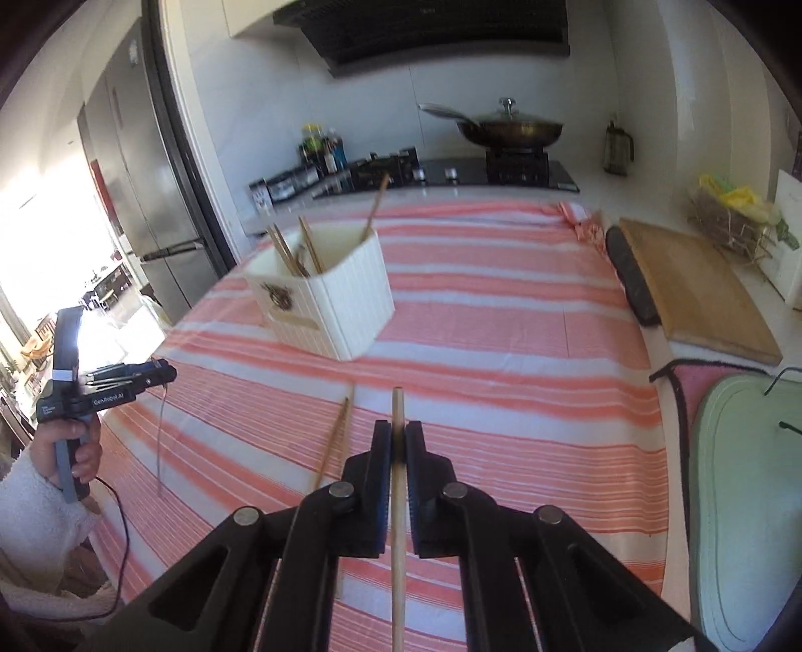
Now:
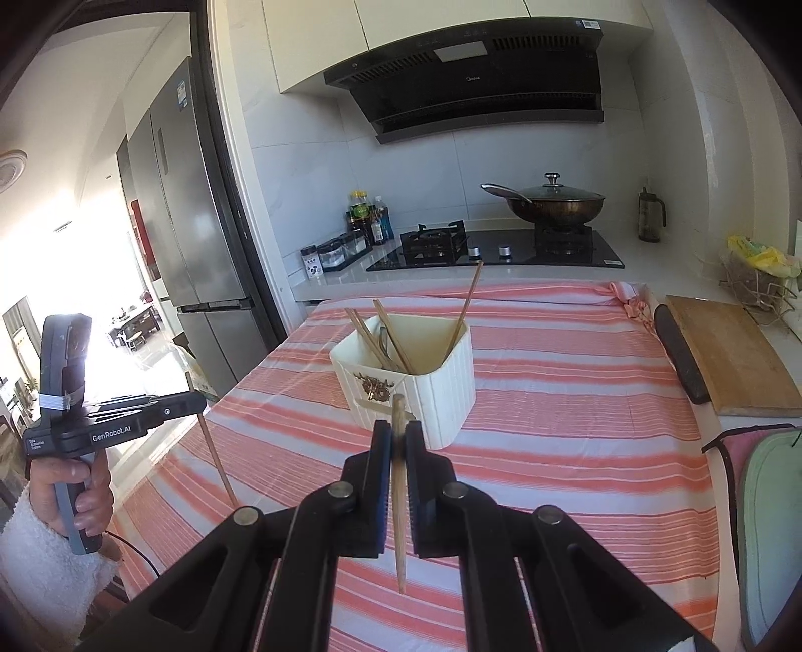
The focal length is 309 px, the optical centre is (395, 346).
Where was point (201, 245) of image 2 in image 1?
[155, 192]
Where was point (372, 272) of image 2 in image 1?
[318, 199]
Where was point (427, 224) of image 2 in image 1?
[379, 153]
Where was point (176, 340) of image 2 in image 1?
[143, 291]
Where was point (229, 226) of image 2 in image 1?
[180, 169]
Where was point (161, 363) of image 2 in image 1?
[134, 319]
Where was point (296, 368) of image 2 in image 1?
[233, 295]
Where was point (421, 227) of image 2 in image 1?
[373, 155]
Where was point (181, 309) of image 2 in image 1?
[143, 258]
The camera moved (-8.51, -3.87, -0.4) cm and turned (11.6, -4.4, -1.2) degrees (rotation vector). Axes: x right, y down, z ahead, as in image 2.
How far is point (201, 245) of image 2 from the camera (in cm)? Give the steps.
Match in image 1: (155, 192)
Lens distortion: too large to triangulate
Depth by eye ≈ 99.1 cm
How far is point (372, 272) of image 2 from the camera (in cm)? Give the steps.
Match in image 1: (318, 199)
Lens distortion: too large to triangulate
Depth by eye ≈ 91.5 cm
